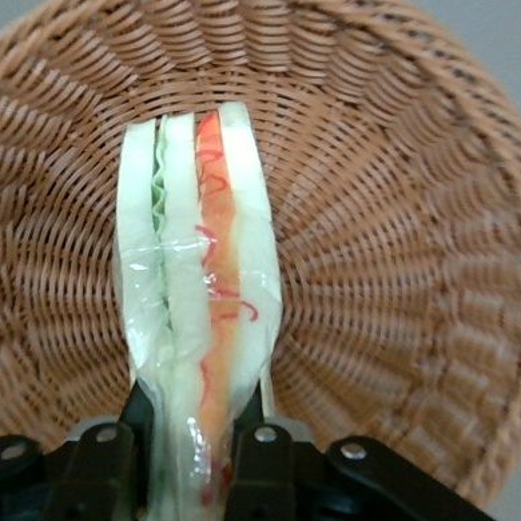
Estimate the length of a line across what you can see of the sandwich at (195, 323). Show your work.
True size ≈ 4.5 cm
Opposite edges: (122, 329), (281, 317)
Size in pixels = √((281 − 122)² + (329 − 317)²) = 159 px
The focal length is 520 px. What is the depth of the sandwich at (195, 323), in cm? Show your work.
Distance from the camera = focal length × true size ÷ size in pixels = 520 × 4.5 ÷ 159 = 14.7 cm
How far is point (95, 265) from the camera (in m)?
0.261
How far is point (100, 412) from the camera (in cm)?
26.9
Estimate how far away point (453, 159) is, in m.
0.226
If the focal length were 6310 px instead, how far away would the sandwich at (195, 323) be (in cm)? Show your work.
Distance from the camera = focal length × true size ÷ size in pixels = 6310 × 4.5 ÷ 159 = 178.6 cm
